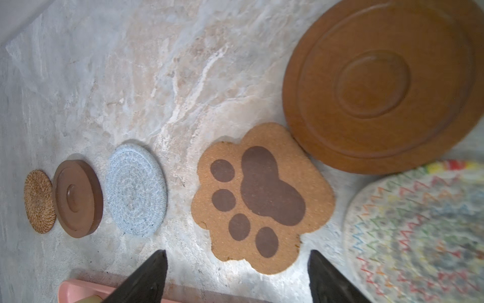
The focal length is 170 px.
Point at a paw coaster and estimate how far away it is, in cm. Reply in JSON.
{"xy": [264, 198], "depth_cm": 14.6}
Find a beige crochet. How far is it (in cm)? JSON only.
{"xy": [37, 190], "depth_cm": 30.8}
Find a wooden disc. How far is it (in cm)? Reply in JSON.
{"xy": [78, 194], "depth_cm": 25.4}
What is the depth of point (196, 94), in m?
0.172
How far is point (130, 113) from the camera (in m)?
0.211
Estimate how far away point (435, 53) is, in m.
0.101
